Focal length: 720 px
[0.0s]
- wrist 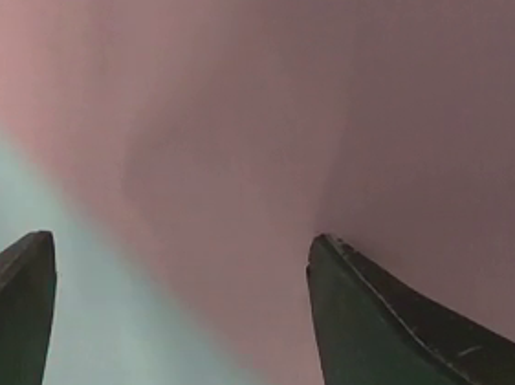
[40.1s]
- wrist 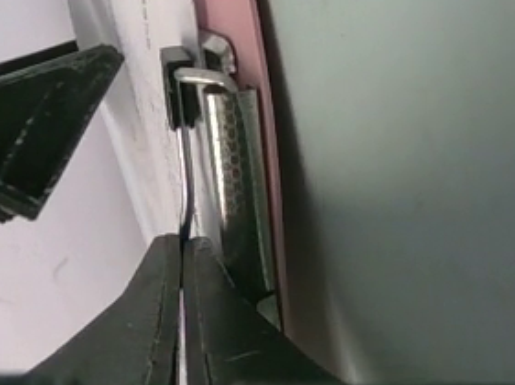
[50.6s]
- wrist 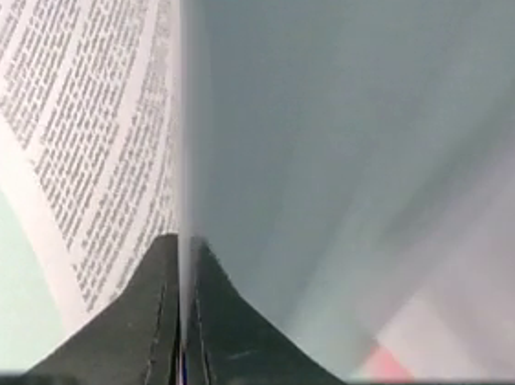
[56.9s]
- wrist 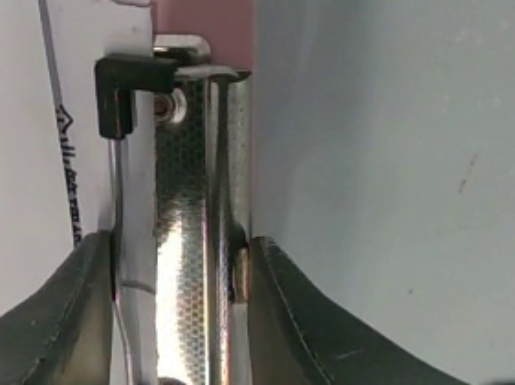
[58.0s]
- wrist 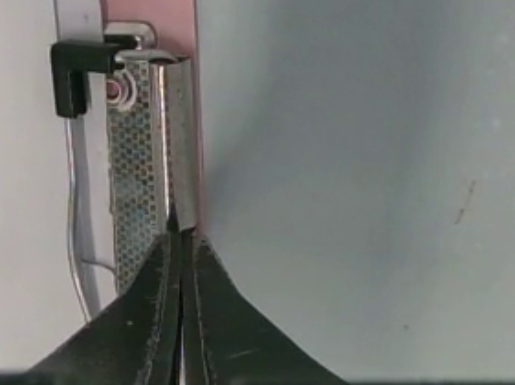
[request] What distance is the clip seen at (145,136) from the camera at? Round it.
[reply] 0.16 m.
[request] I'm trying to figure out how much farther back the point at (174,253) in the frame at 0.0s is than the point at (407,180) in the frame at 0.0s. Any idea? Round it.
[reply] 0.03 m, approximately.
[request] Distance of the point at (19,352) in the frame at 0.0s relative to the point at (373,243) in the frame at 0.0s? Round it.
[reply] approx 0.08 m
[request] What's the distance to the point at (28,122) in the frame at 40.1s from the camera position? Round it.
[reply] Looks like 0.32 m.
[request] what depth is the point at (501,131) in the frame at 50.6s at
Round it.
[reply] It's roughly 0.17 m from the lens.
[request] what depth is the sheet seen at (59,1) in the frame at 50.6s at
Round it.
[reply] It's 0.25 m away.
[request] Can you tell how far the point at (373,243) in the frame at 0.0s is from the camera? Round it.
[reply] Close to 0.17 m.
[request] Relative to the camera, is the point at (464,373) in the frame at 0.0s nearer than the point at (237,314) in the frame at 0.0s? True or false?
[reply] True
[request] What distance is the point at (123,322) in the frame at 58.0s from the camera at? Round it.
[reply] Estimated at 0.10 m.
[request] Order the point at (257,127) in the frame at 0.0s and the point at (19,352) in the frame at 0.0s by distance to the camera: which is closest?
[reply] The point at (19,352) in the frame at 0.0s, I think.
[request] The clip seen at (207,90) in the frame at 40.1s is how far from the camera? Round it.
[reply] 0.14 m.
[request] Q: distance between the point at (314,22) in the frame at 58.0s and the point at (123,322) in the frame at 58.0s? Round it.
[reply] 0.08 m
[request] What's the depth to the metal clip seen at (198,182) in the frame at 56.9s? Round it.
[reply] 0.15 m.
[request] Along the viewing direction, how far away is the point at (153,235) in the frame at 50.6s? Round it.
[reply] It's about 0.24 m away.
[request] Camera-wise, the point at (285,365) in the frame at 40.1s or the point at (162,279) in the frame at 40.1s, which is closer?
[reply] That would be the point at (285,365) in the frame at 40.1s.
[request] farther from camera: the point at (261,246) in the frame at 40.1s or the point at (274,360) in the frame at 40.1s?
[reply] The point at (261,246) in the frame at 40.1s sits farther back.
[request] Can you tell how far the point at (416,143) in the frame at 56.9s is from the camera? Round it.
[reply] Depth: 0.16 m.
